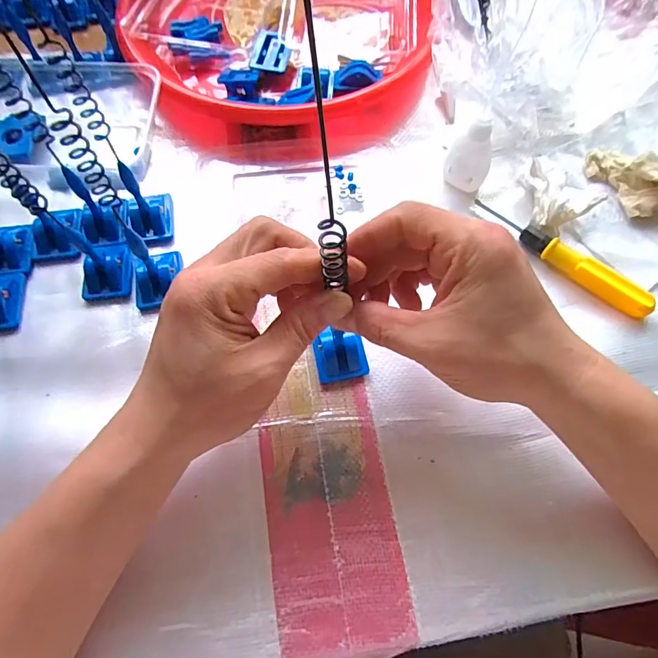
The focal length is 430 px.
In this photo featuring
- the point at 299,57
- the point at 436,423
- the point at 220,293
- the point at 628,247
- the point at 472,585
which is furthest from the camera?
the point at 299,57

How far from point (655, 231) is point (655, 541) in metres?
0.234

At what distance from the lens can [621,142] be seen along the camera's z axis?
0.371 metres

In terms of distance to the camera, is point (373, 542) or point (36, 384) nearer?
point (373, 542)

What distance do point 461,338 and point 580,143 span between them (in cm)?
28.9

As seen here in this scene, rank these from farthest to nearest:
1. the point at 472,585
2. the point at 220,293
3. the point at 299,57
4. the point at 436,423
the point at 299,57 > the point at 436,423 > the point at 472,585 > the point at 220,293

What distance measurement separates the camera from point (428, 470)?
0.879ft

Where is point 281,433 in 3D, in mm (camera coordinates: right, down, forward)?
(-30, 67, 276)

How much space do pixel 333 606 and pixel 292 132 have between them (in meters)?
0.364

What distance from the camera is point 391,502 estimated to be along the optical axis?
0.847ft

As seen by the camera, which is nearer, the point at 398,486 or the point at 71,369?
the point at 398,486

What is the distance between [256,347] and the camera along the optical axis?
7.91 inches

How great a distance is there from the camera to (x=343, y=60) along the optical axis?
42.3cm

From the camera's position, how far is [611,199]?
35.1 centimetres

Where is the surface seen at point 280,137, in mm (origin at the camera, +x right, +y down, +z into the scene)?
(-43, -172, 389)

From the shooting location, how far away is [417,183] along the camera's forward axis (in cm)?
36.6

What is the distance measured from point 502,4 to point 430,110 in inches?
6.41

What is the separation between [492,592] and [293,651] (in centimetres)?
11.3

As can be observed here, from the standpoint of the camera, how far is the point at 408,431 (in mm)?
278

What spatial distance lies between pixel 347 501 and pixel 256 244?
15.9 cm

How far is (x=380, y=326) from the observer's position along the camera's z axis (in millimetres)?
217

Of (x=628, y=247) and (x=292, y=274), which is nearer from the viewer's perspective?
(x=292, y=274)

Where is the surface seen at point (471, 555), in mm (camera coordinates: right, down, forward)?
(82, 130, 248)
